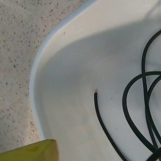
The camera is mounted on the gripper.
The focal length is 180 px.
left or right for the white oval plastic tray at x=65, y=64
left

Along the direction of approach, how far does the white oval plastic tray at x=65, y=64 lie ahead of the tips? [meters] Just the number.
0.077

